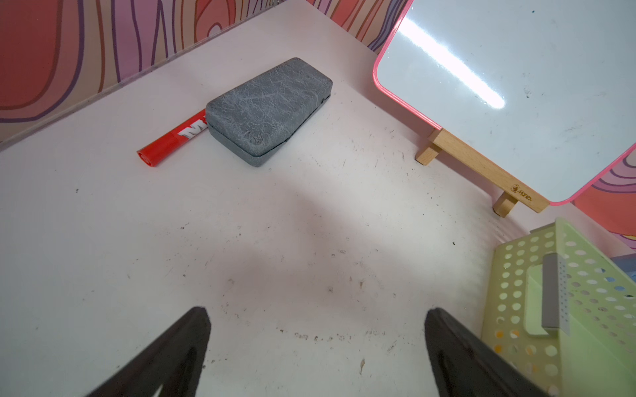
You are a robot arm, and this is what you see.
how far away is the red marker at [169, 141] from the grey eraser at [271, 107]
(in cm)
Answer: 10.2
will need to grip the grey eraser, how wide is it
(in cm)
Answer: 7.3
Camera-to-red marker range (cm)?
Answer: 20.2
